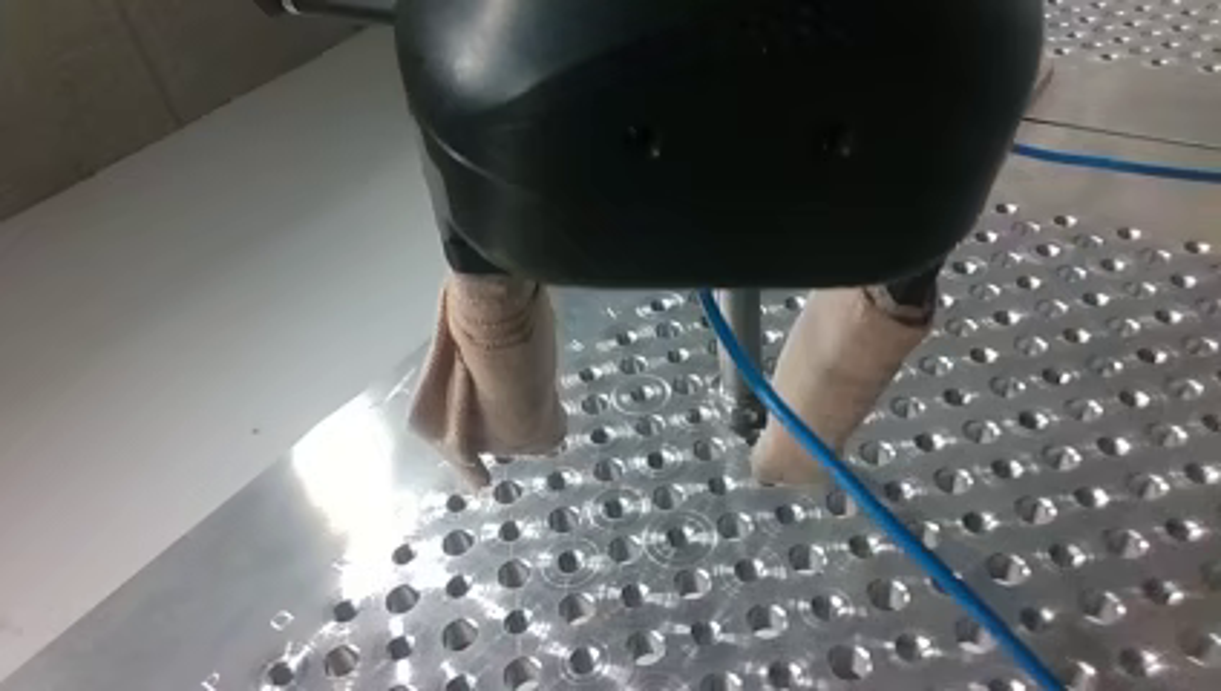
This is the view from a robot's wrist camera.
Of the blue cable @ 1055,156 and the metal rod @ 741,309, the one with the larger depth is the blue cable.
